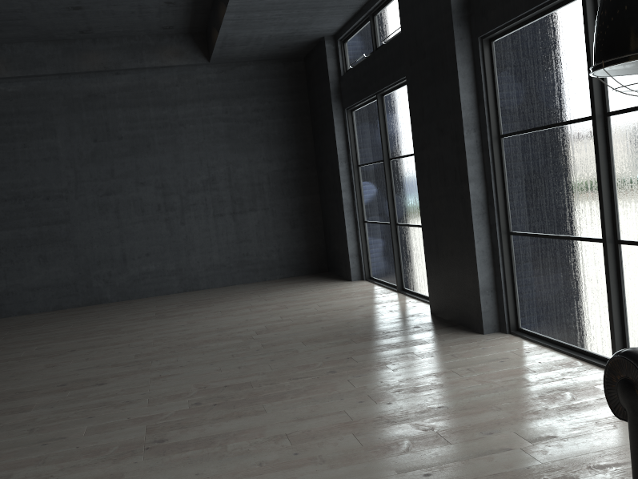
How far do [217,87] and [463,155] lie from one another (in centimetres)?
675

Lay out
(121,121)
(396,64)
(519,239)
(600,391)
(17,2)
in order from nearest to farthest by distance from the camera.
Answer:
(600,391) < (519,239) < (396,64) < (17,2) < (121,121)

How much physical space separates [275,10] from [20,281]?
20.4 feet

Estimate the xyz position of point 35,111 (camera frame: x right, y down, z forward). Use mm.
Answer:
(-4595, -2071, 11609)

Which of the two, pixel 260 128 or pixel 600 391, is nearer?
pixel 600 391

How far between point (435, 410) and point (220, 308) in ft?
19.0

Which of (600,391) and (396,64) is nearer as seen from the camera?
(600,391)

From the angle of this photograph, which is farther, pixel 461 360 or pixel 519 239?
pixel 519 239

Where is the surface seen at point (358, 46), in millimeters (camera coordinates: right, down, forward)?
(564, -2776, 10175)

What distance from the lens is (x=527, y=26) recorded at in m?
5.62

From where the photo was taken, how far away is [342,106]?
36.1 feet

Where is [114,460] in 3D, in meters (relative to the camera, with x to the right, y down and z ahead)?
(-1.25, 1.35, 4.37)

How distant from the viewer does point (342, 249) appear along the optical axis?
37.8 feet

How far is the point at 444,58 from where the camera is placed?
260 inches

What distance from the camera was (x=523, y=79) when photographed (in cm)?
579

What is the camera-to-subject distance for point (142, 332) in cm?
881

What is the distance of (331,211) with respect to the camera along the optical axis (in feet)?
39.1

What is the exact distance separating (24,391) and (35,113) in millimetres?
6485

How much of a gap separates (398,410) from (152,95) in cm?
877

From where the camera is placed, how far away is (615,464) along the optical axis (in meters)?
3.47

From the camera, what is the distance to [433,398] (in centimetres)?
484

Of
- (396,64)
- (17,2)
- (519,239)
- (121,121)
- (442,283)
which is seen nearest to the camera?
(519,239)

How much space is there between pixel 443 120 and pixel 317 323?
2.71m
